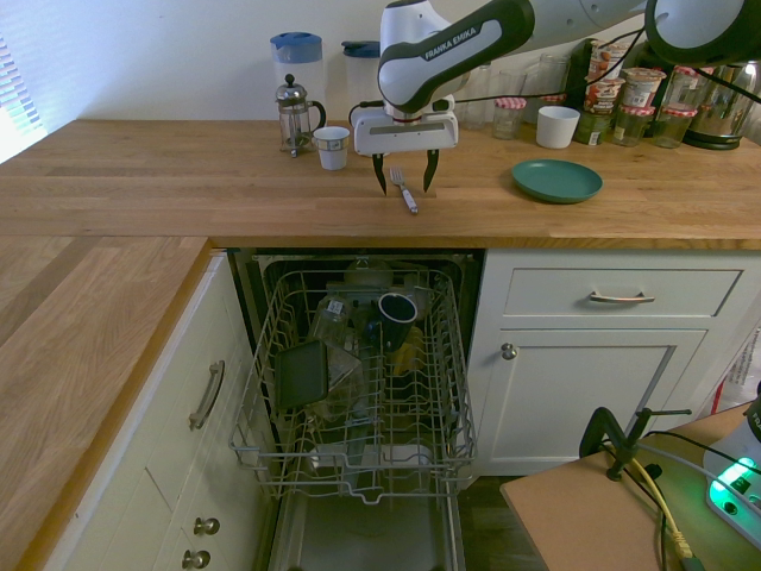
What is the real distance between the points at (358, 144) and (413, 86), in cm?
23.5
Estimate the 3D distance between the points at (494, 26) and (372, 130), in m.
0.342
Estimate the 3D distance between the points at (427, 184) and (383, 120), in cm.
16.9
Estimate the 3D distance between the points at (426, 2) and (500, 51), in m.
0.229
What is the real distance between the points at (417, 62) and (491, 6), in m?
0.123
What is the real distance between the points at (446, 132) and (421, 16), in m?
0.214
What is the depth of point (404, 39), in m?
0.757
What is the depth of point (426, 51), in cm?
64.3
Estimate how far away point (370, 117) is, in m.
0.863
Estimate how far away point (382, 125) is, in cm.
87.7
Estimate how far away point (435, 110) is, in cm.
84.6
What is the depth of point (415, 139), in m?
0.898
